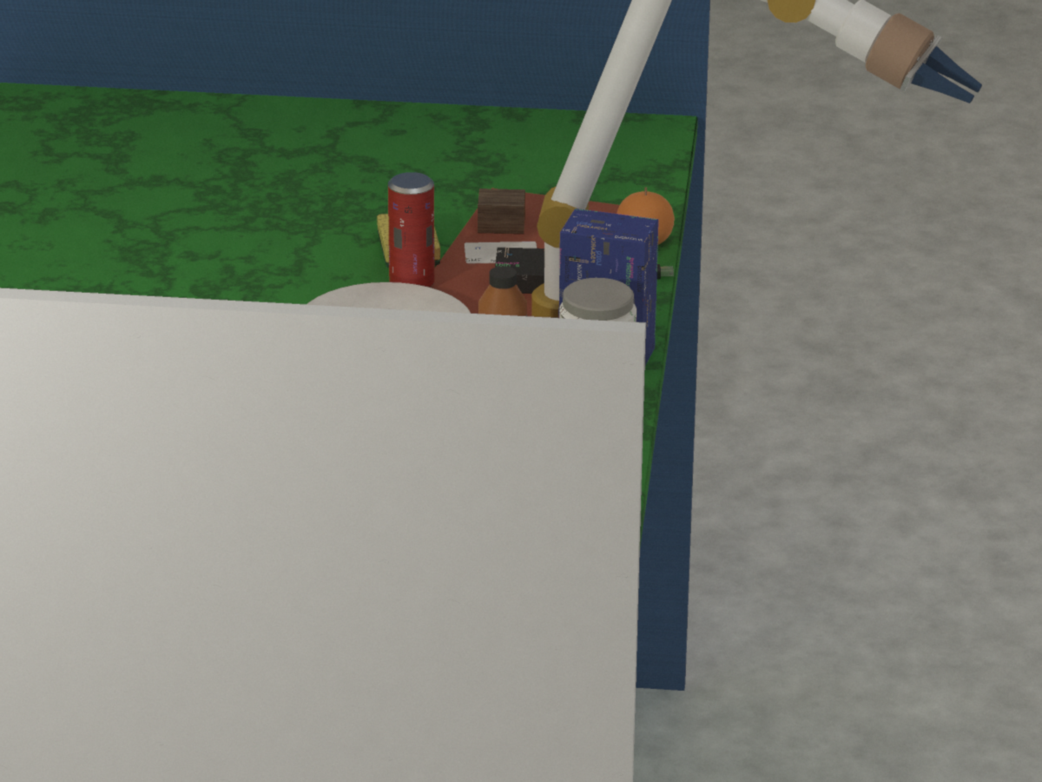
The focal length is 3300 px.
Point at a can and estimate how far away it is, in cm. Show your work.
Pixel: (412, 229)
Edges: (410, 172), (411, 283)
Size in the image = √((411 − 410)² + (283 − 172)²) = 111 px
Real size ≈ 13.0 cm
Depth = focal length × real size ÷ size in the image = 3300 × 13.0 ÷ 111 = 386.5 cm
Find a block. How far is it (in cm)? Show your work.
Pixel: (501, 211)
Edges: (478, 211), (524, 211)
Size in the image = 524 − 478 = 46 px
Real size ≈ 5.6 cm
Depth = focal length × real size ÷ size in the image = 3300 × 5.6 ÷ 46 = 401.7 cm
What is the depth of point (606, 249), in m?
3.613
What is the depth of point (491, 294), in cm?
362.0
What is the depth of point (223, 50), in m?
4.319
